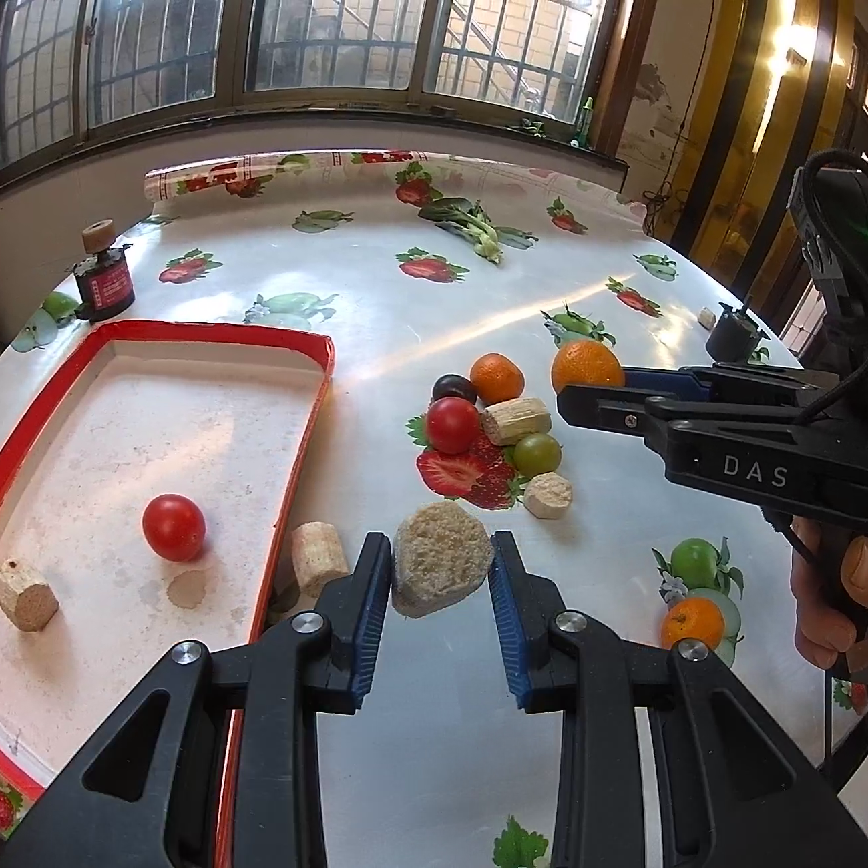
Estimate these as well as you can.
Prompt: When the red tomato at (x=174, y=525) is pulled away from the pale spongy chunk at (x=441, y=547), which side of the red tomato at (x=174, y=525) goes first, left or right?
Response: left

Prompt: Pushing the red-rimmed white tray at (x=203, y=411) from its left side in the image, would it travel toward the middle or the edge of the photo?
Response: the middle

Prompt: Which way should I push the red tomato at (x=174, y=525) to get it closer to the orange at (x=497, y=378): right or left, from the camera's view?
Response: right

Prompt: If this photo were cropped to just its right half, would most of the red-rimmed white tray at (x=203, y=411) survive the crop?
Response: no

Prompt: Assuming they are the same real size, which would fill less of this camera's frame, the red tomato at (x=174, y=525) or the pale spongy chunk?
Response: the red tomato

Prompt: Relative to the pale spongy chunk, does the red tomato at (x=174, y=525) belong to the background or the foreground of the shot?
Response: the background

